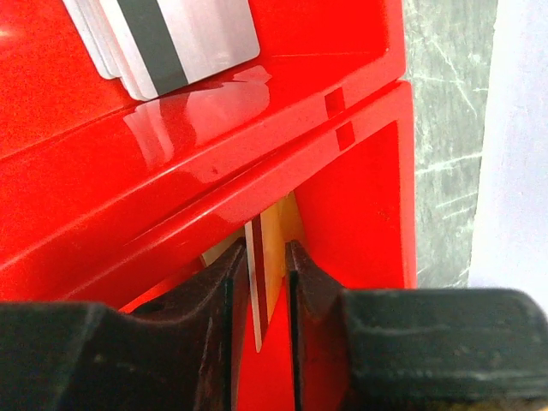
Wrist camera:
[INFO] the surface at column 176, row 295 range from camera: 0.084m
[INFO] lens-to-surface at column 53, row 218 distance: 0.063m
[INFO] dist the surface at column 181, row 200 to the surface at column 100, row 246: 0.018m
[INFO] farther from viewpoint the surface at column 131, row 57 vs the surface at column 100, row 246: the surface at column 131, row 57
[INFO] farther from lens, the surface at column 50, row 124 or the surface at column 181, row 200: the surface at column 50, row 124
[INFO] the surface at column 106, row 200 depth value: 0.064m
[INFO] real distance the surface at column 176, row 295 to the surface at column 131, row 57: 0.081m
